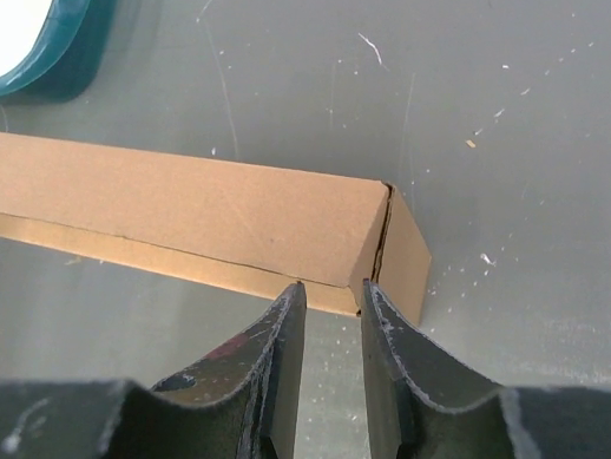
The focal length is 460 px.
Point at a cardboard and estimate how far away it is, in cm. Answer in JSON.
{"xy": [243, 228], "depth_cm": 20.0}
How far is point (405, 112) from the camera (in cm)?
40.5
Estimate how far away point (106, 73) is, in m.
0.510
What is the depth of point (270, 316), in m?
0.113
